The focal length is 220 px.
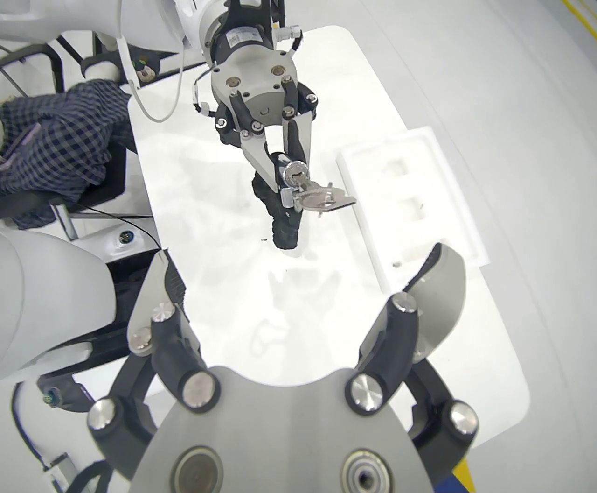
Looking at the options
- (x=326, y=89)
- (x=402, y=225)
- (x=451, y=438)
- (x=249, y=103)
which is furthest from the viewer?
(x=326, y=89)

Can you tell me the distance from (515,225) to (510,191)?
7.38 inches

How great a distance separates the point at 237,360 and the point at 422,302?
1.441 ft

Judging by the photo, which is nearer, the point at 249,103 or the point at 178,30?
the point at 249,103

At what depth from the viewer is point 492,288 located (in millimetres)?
996

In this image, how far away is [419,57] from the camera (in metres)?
1.25

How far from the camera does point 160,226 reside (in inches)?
18.74

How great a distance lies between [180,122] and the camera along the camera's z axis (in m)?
0.52

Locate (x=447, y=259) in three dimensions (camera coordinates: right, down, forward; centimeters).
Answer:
(6.1, 0.9, 8.3)

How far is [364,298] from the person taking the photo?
0.44 metres

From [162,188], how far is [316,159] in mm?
350

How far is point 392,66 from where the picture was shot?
4.086 ft

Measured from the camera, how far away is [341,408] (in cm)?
5.5

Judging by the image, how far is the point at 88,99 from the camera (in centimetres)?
49.5

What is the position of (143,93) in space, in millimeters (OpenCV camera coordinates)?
(-369, -362, 534)

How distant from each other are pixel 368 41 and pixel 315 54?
1124 mm

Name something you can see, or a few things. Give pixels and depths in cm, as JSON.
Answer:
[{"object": "checked cloth", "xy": [55, 139], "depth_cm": 41.9}]

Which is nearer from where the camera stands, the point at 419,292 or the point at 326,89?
the point at 419,292
